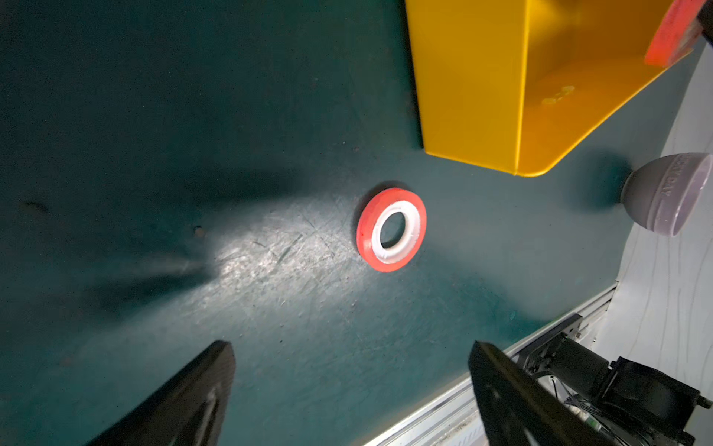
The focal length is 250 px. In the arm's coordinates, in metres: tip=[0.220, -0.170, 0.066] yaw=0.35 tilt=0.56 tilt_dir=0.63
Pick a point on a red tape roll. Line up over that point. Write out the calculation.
Red tape roll: at (394, 200)
Spot straight below the gripper: (302, 284)
Offset right in the picture: about 0.057 m
Offset up in the picture: about 0.039 m
Picture right, in the arm's axes = (cos(yaw), sin(yaw)) = (cos(0.35), sin(0.35)) = (0.939, 0.343)
Picture up, in the arm's axes = (-sin(yaw), cos(yaw)) = (-0.343, 0.939)
Move = offset right * picture right + offset up * picture up = 0.057 * (0.939, 0.343) + 0.039 * (-0.343, 0.939) = (0.040, 0.056) m
Target = tip + move = (0.220, -0.170) + (0.040, 0.056) = (0.260, -0.114) m
Distance to move = sqrt(0.040^2 + 0.056^2) = 0.069 m
Lined up to begin with (within 0.02 m)? 0.069 >= 0.02, so no
